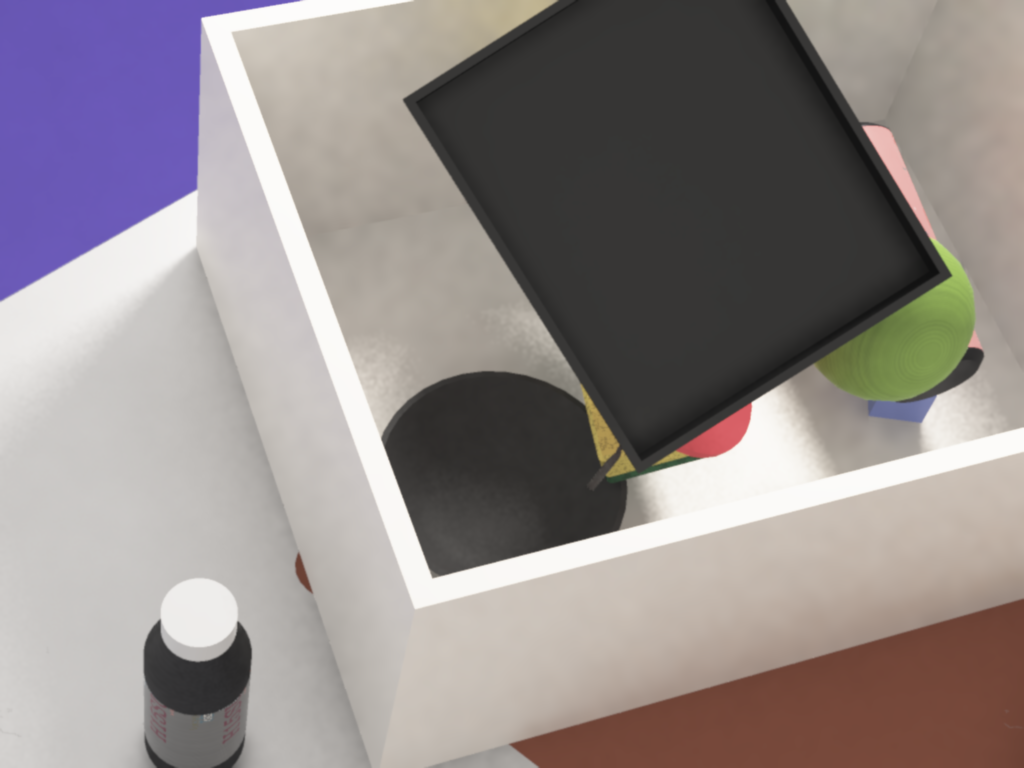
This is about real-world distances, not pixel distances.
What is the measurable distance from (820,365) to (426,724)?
0.797ft

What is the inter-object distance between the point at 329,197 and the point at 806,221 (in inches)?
10.66

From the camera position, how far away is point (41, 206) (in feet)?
6.569

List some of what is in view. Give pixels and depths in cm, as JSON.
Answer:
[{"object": "tray", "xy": [677, 202], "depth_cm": 90.8}, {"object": "bowl", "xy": [498, 470], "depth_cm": 103.0}]

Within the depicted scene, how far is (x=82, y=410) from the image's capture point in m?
1.025

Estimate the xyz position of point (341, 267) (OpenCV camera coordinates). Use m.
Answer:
(-0.086, -0.059, 1.086)

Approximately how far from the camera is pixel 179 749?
0.903m

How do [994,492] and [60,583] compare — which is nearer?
[994,492]

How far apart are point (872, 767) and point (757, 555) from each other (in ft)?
0.535

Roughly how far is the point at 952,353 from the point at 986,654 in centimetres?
15.7

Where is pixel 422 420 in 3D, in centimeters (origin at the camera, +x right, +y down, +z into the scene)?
(-4.3, 1.7, 101.9)

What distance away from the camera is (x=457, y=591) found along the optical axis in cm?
80.9

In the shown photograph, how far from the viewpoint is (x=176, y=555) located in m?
0.990

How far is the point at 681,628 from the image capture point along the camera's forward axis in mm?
915

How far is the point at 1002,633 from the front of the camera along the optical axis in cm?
102.9

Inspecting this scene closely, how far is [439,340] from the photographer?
3.513 ft

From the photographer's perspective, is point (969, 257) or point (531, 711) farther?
point (969, 257)

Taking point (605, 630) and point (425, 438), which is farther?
point (425, 438)
